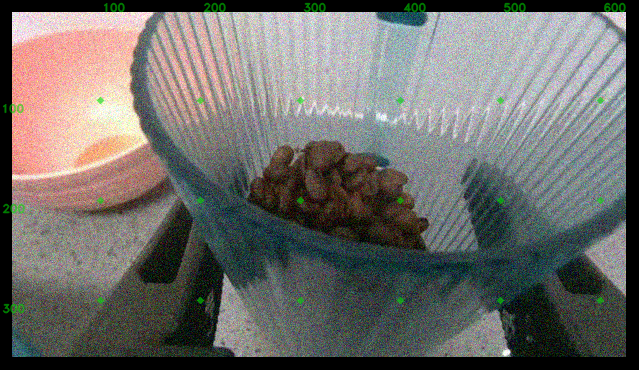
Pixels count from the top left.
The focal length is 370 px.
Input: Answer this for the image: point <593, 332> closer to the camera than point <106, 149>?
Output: yes
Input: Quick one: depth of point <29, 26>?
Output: 0.306 meters
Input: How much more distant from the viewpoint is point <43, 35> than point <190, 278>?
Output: 0.183 meters
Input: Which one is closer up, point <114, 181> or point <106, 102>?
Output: point <114, 181>
